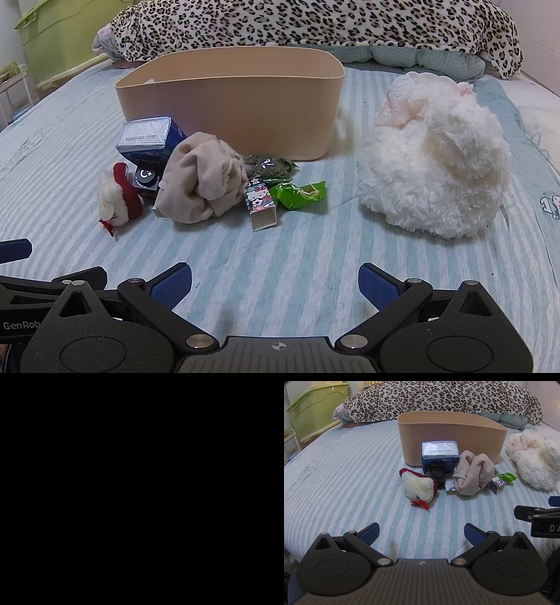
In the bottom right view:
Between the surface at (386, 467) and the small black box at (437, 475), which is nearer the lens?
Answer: small black box at (437, 475)
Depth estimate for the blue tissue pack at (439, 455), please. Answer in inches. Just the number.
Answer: 8.6
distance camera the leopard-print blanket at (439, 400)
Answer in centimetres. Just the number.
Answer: 59.6
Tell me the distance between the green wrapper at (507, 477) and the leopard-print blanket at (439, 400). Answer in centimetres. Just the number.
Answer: 61.9
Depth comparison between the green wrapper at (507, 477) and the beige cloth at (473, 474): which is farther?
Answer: green wrapper
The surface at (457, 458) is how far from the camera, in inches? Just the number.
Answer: 8.8
